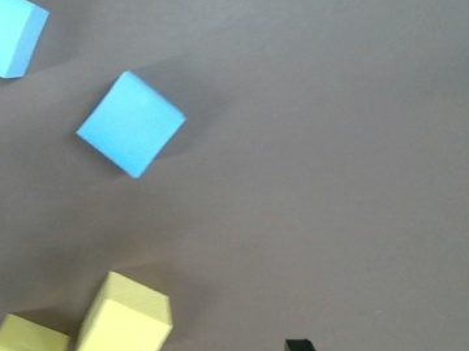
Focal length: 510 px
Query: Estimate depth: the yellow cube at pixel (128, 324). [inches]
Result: I'd estimate 16.7 in.
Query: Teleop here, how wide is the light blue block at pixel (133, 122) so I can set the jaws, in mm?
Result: My estimate is 58 mm.
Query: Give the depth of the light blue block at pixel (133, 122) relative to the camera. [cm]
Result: Around 39.1 cm.
